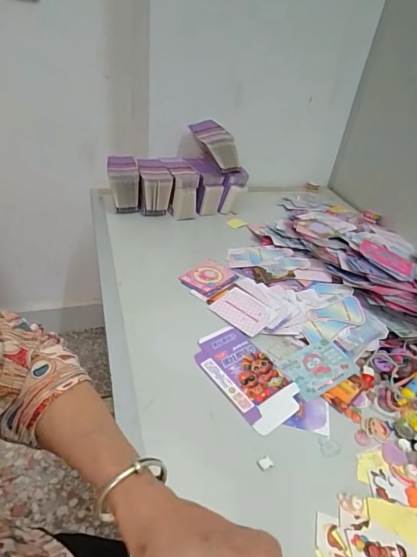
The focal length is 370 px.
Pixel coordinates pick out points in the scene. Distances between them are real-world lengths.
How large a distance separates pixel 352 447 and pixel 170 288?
1.134ft

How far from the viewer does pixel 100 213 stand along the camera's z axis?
0.77m

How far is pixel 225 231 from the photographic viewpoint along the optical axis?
31.06 inches

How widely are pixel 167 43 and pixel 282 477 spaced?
0.85m

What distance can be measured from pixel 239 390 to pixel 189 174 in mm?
489

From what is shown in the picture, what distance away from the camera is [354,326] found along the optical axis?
523 millimetres

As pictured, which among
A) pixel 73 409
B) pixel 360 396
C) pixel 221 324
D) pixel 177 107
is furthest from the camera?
pixel 177 107

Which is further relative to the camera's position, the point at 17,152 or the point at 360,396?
the point at 17,152

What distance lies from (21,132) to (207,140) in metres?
0.70

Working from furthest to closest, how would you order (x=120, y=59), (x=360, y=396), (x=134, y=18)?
(x=120, y=59), (x=134, y=18), (x=360, y=396)

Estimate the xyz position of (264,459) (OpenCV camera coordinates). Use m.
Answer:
(0.058, 0.187, 0.382)

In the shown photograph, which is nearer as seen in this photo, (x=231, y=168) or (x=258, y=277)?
(x=258, y=277)

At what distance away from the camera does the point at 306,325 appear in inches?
21.20

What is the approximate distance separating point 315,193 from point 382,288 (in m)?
0.50

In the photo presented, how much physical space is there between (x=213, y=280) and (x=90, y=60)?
626mm

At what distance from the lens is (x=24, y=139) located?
3.763 feet

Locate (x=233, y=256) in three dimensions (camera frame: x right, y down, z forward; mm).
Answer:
(47, -41, 693)

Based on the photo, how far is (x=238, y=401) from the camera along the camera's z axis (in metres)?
0.44

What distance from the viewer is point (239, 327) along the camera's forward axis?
537mm

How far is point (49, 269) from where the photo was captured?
142.2 centimetres

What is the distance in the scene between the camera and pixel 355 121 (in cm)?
106.8

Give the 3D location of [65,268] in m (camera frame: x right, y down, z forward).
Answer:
(-0.551, -0.038, 1.421)

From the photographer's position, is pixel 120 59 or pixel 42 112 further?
pixel 42 112
